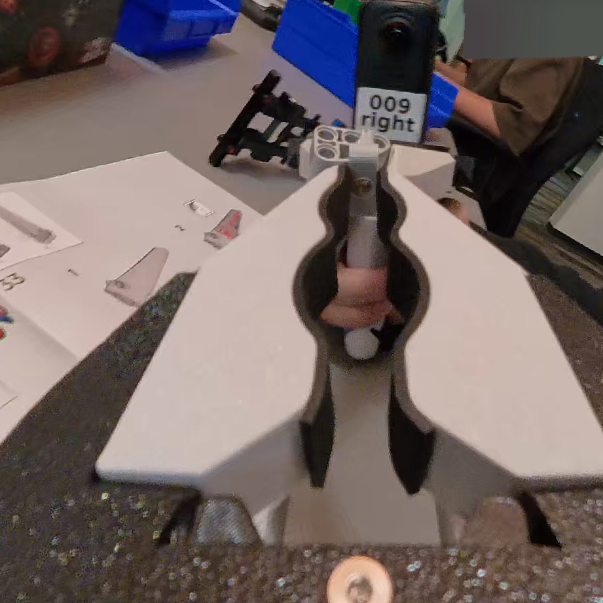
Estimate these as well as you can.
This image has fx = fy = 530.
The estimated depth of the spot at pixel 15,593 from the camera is 2.4 inches.
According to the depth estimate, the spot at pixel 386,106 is 11.4 inches from the camera.
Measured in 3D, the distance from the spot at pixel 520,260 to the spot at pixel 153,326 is 13.9 inches.
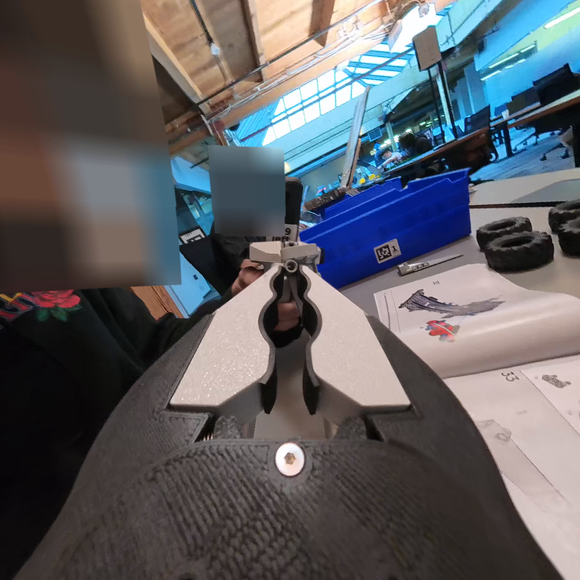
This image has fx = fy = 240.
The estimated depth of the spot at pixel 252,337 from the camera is 3.3 inches.
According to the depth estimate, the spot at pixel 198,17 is 112.5 inches from the camera.
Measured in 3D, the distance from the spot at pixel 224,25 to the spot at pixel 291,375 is 188.7 inches.
